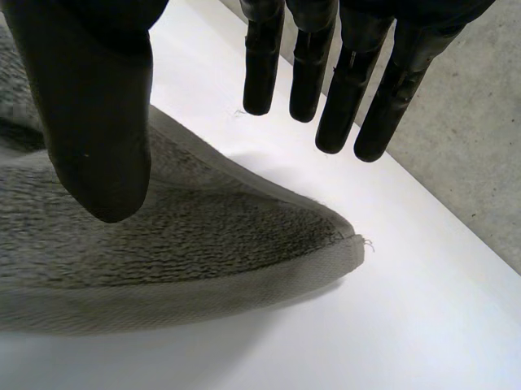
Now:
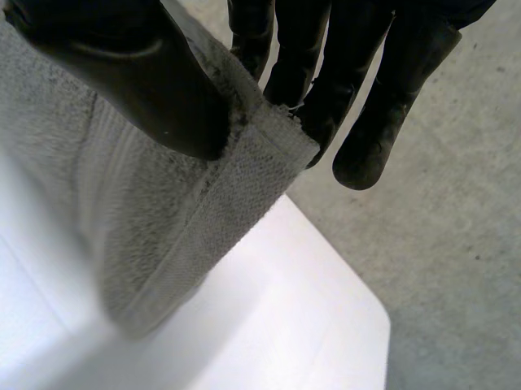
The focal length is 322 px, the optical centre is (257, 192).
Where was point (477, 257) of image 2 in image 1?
out of view
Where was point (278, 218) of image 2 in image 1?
[416, 212]
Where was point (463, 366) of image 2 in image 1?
out of view
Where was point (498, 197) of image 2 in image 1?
out of view
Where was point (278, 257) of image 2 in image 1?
[435, 277]
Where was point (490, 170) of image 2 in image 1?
out of view
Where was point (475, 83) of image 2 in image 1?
out of view
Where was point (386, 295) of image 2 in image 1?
out of view
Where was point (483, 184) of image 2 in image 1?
out of view
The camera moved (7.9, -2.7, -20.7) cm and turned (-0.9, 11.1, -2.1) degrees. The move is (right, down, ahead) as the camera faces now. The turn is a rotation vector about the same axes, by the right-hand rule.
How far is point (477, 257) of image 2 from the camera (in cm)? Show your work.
In image 1: out of view, so can't triangulate
Estimated depth: about 60.3 cm
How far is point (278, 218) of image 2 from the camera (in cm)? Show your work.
In image 1: (416, 212)
Lens distortion: small
Without the rotation = (416, 212) rotated by (0.9, -11.1, 2.1) degrees = (344, 210)
Shift in x = 344 - 278 = 66 px
Pixels from centre = 344 - 257 = 87 px
Depth = (focal length * move right - pixels from centre * move ahead) / shift = (322 * 7.9 - 87 * (-20.7)) / 66 = (2543.8 - (-1800.9)) / 66 = 4344.7 / 66 = 65.8 cm
